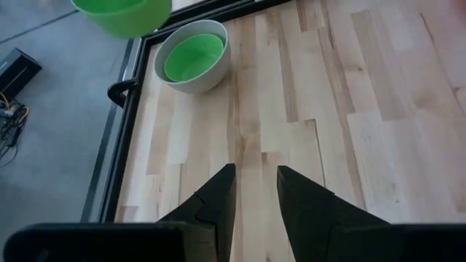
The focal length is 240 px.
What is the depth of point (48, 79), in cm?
265.6
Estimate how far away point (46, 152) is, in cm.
211.9
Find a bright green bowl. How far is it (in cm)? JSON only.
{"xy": [194, 55], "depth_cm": 48.4}
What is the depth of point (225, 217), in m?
0.07
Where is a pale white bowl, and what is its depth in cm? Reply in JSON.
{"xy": [206, 81], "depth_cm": 40.4}
